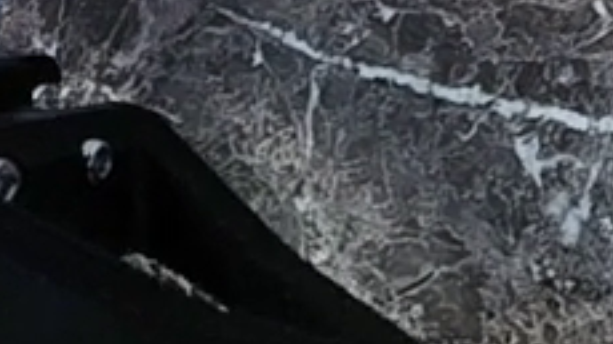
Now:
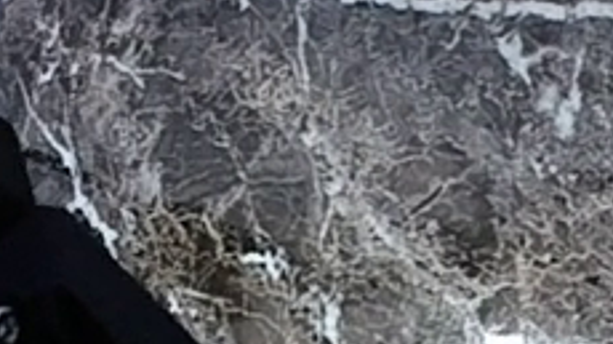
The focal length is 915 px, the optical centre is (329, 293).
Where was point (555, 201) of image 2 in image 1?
[548, 304]
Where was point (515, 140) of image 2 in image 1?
[517, 238]
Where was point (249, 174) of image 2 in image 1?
hidden
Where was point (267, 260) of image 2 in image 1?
hidden
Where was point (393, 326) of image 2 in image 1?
out of view
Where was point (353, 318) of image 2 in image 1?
out of view
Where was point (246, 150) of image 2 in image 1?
hidden
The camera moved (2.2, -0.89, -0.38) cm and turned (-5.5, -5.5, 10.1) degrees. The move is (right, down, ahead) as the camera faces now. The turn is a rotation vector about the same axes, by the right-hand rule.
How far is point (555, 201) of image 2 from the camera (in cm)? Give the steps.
Same point in image 1: (548, 304)
Lens distortion: small
Without the rotation = (548, 304) rotated by (5.5, 5.5, -10.1) degrees = (635, 168)
Parallax in x = 635 − 555 = 80 px
Pixels from centre = 635 − 329 = 306 px
Depth = (focal length × move right − pixels from centre × move ahead) / parallax = (915 × 2.2 − 306 × (-0.38)) / 80 = (2013 − (-116.28)) / 80 = 2129.28 / 80 = 26.6 cm
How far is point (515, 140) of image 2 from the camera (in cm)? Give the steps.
Same point in image 1: (517, 238)
Lens distortion: small
Without the rotation = (517, 238) rotated by (5.5, 5.5, -10.1) degrees = (592, 106)
Parallax in x = 592 − 515 = 77 px
Pixels from centre = 592 − 329 = 263 px
Depth = (focal length × move right − pixels from centre × move ahead) / parallax = (915 × 2.2 − 263 × (-0.38)) / 77 = (2013 − (-99.94)) / 77 = 2112.94 / 77 = 27.4 cm
